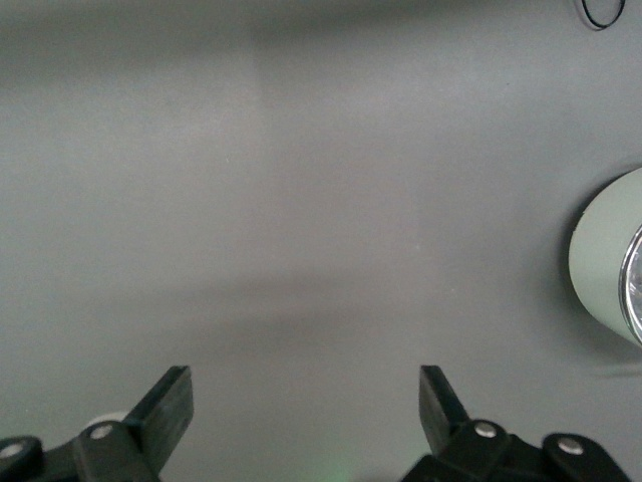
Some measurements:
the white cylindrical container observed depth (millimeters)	460
